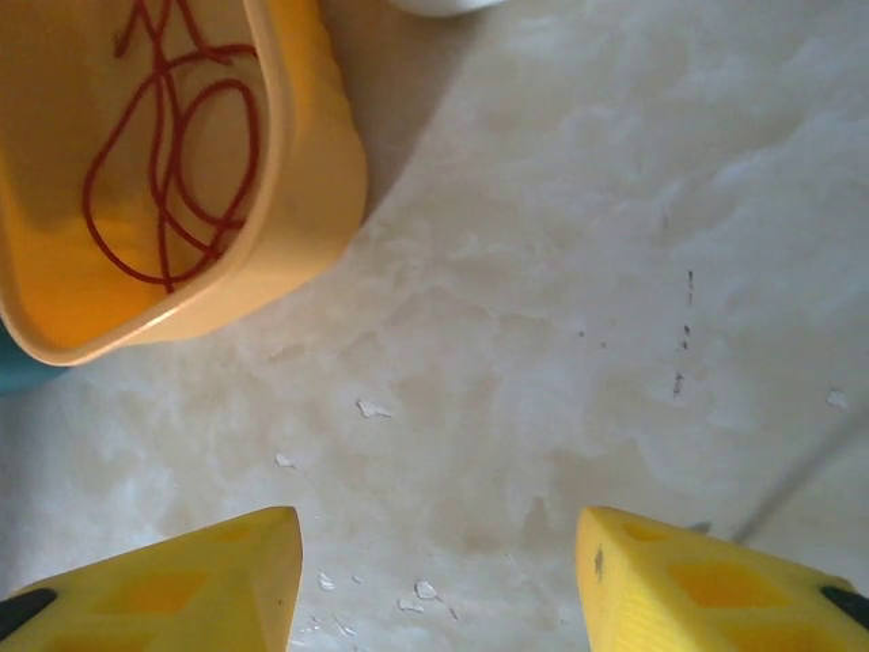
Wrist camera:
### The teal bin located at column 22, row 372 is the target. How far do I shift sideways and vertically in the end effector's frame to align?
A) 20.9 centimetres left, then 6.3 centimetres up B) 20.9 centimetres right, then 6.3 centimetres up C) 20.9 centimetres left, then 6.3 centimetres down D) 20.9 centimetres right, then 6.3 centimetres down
C

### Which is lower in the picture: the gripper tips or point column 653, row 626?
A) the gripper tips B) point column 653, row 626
B

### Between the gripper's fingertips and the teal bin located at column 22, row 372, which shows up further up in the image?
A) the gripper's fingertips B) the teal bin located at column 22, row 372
B

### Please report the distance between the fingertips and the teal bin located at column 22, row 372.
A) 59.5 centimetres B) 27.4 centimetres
B

